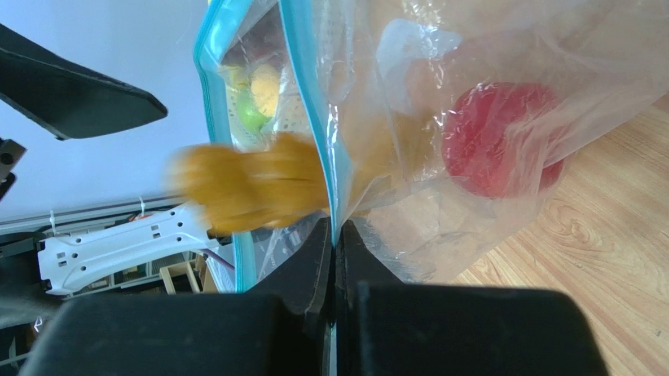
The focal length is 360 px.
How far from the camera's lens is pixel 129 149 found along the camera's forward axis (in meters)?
0.695

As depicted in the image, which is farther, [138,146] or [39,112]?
[138,146]

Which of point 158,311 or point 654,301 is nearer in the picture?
point 158,311

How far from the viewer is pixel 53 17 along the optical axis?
1.705 ft

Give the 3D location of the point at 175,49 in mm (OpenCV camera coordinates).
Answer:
(-278, -242, 630)

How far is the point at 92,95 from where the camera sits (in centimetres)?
15.9

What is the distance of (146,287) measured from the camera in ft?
13.308

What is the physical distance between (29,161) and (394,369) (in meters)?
0.792

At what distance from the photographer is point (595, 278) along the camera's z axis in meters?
0.263

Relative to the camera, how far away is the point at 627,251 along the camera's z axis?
0.804 feet

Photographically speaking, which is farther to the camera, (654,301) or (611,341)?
(611,341)

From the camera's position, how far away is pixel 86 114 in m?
0.167

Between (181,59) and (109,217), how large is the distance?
0.360m

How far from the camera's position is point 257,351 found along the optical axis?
0.110 ft

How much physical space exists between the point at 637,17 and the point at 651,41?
0.054ft

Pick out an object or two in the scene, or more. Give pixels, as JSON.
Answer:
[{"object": "red apple", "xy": [499, 143]}]

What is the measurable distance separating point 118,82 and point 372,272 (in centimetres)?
14.1

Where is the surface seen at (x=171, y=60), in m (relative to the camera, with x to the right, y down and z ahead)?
(-0.288, -0.225, 0.635)
